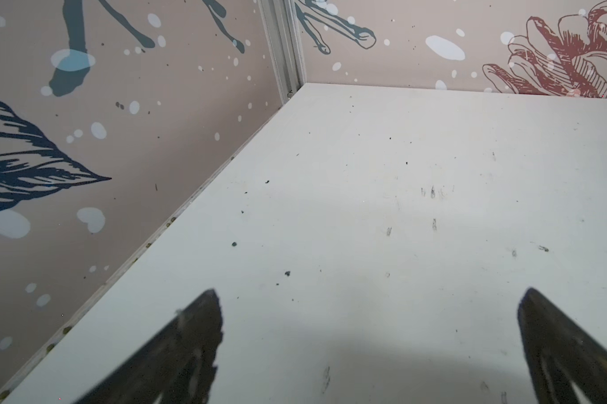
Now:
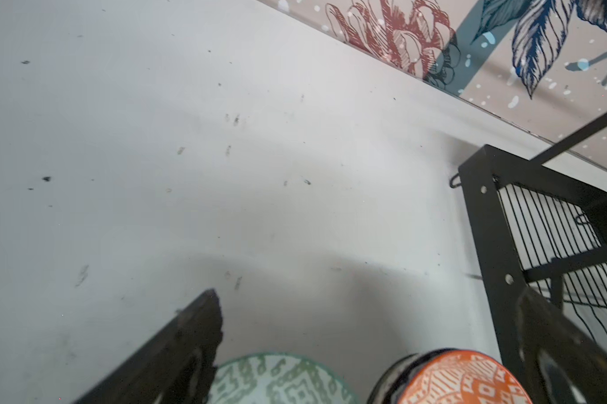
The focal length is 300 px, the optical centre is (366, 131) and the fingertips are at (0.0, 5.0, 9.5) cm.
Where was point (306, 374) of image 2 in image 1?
out of view
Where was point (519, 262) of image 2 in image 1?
out of view
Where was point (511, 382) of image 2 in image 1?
out of view
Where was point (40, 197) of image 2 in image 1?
[284, 294]
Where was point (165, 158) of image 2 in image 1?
[375, 242]
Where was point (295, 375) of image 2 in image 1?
out of view
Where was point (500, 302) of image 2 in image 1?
out of view
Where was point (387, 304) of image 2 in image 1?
out of view
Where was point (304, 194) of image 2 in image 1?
[545, 264]
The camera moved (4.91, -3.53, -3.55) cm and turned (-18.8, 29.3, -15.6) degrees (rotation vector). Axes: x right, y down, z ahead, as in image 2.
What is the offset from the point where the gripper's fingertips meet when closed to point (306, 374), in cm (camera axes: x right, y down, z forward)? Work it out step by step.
In image 1: out of view, so can't triangulate
Estimated depth ~ 14.7 cm
Right of the camera ~ -3.0 cm
Down from the camera ~ 11.2 cm
Offset = (right, down, depth) - fingertips = (-3.0, 11.2, 14.7) - (0.0, 5.0, 9.5) = (-3.0, 6.2, 5.2) cm
Between the fingers? no
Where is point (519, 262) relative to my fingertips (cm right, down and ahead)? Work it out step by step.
In image 1: out of view, so can't triangulate
Estimated depth ~ 29.1 cm
Right of the camera ~ 14.8 cm
Down from the camera ~ 11.9 cm
Offset = (right, down, depth) - fingertips = (14.8, 11.9, 29.1) - (0.0, 5.0, 9.5) = (14.8, 6.9, 19.6) cm
Between the fingers? no
